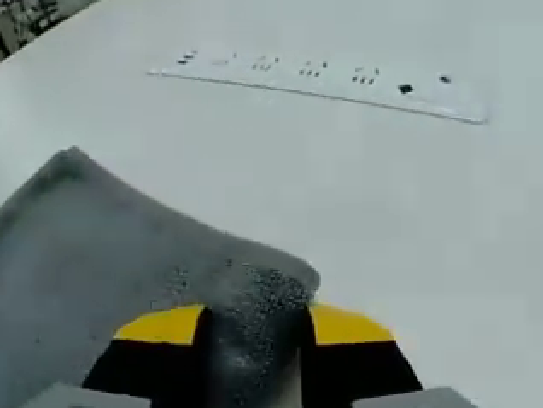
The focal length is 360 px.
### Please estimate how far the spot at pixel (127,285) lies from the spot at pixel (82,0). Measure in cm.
325.6 centimetres

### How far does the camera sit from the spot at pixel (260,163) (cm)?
20.2 centimetres

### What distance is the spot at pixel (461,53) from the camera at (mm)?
246 millimetres

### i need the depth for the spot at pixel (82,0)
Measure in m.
2.418 metres

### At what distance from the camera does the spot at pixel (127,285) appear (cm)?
13.7 centimetres

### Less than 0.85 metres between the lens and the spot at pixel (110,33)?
Yes

